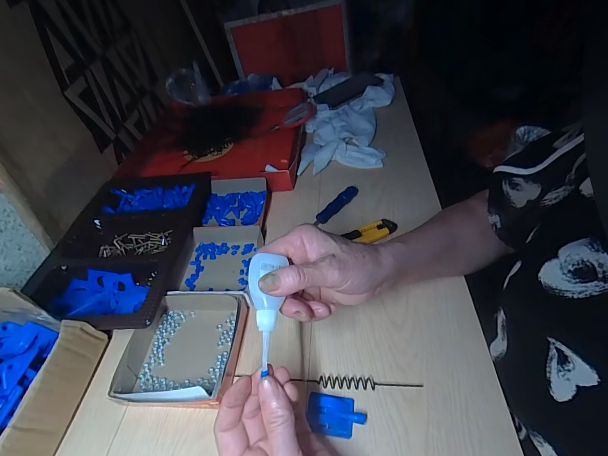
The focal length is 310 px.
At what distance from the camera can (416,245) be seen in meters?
0.327

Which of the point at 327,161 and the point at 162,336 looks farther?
the point at 327,161

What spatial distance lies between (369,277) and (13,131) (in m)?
0.456

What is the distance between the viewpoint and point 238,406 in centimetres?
24.3

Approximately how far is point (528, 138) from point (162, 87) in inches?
33.77

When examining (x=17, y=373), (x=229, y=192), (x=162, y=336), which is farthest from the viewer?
(x=229, y=192)

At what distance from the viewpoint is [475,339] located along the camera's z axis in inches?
13.65

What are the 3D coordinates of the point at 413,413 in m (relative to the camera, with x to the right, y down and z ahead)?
(0.106, 0.181, 0.303)

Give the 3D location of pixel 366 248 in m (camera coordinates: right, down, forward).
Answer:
(0.059, 0.020, 0.294)

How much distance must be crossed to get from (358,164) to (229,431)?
0.467m

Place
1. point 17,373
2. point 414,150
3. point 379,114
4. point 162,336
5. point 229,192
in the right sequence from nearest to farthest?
point 17,373 → point 162,336 → point 229,192 → point 414,150 → point 379,114

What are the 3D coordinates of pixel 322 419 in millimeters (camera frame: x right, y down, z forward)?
(18, 182, 296)

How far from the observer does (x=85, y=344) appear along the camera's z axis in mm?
341

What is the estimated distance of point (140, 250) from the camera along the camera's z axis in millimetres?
488

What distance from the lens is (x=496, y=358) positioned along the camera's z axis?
1.027 feet

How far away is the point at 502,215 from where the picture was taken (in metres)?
0.342

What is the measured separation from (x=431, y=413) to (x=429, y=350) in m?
0.064

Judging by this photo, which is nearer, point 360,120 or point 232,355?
point 232,355

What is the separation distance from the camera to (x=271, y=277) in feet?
0.831

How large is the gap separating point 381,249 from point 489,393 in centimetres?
18.3

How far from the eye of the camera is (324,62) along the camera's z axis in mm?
1233

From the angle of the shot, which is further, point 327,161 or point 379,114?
point 379,114

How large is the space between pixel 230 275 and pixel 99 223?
0.239m
